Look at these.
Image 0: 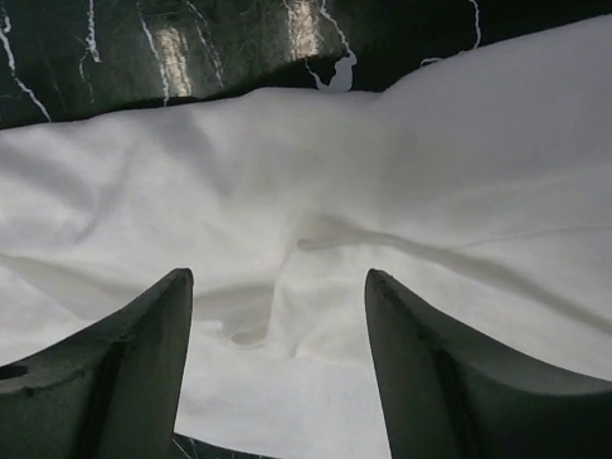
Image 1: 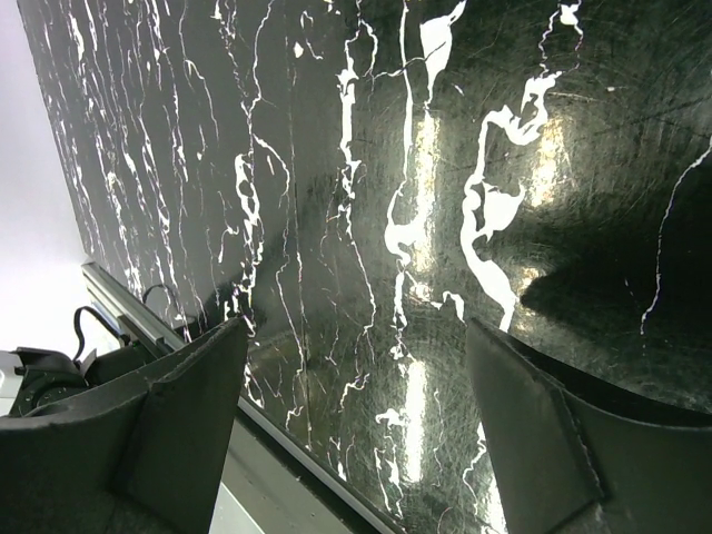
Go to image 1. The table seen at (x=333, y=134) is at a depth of 0.202 m.
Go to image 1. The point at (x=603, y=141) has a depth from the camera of 0.123 m.
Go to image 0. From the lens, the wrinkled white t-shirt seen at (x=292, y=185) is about 0.167 m away.
